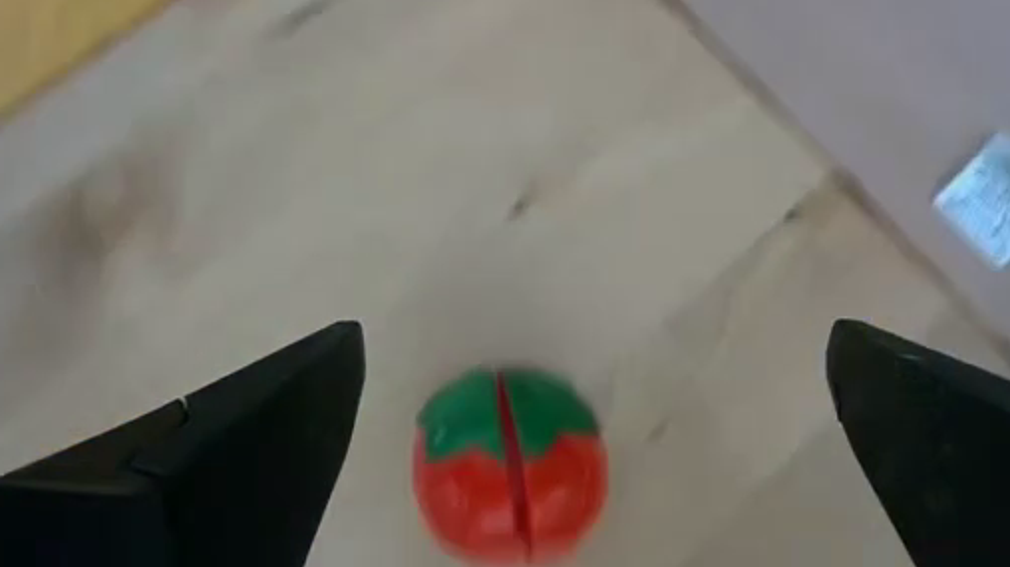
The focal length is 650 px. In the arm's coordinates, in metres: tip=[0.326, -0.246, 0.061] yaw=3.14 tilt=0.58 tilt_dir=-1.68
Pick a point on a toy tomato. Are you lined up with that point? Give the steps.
Toy tomato: pixel (509, 454)
Going straight down, the gripper lands at: (548, 358)
Gap right in the picture ≈ -0.010 m
Gap up in the picture ≈ -0.020 m
Picture right, in the arm's axes = (cos(yaw), sin(yaw)) = (cos(3.14), sin(3.14)) = (-1.000, 0.002)
Picture up, in the arm's axes = (-sin(yaw), cos(yaw)) = (-0.002, -1.000)
Move = gap right * picture right + gap up * picture up = -0.010 * (-1.000, 0.002) + (-0.020) * (-0.002, -1.000) = (0.010, 0.020) m
New position = tip + move = (0.326, -0.246) + (0.010, 0.020) = (0.336, -0.226) m
Distance to move = sqrt(0.010^2 + 0.020^2) = 0.022 m
Lined up (within 0.02 m)? 0.022 >= 0.02, so no
